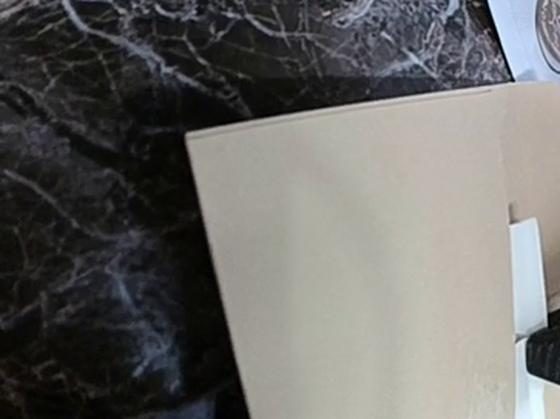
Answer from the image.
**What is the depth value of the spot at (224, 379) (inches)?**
about 3.6 in

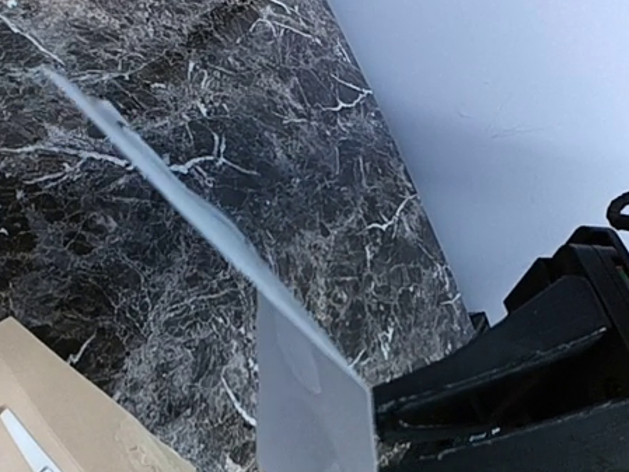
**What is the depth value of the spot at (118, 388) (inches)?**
about 9.9 in

